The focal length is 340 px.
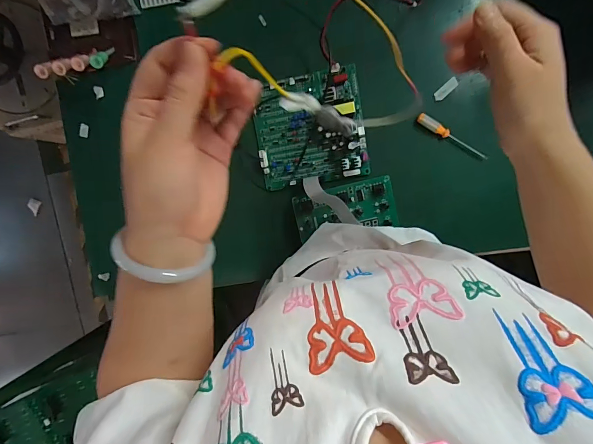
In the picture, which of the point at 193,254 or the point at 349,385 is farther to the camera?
the point at 193,254

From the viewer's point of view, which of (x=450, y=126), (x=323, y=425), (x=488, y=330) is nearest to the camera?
(x=323, y=425)

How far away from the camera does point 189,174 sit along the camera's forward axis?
21.0 centimetres

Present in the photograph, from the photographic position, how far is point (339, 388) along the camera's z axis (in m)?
0.200

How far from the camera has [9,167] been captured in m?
1.606

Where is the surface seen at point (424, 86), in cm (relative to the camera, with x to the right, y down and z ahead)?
(20.9, -22.0, 55.3)

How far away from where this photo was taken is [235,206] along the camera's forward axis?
1.889 ft

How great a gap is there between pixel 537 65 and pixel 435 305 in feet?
0.605

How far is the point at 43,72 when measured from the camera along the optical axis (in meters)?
0.521

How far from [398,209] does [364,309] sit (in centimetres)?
37.0

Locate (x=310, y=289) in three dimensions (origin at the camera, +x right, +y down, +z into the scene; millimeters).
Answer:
(11, 52, 260)

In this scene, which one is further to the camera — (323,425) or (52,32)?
(52,32)

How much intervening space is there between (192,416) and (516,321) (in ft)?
0.682

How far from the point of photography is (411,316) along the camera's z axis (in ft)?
0.734

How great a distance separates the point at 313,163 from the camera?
0.577 metres

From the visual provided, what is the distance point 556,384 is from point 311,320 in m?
0.139

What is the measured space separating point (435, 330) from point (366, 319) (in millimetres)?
43

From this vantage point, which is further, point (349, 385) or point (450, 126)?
point (450, 126)

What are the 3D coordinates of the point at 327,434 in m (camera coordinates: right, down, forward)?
(0.016, 0.112, 0.180)

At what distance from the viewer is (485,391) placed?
18.5 centimetres

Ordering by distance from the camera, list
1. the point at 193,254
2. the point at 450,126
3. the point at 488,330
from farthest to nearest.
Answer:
the point at 450,126, the point at 193,254, the point at 488,330

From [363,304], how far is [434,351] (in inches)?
2.06

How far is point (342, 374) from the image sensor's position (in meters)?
0.205
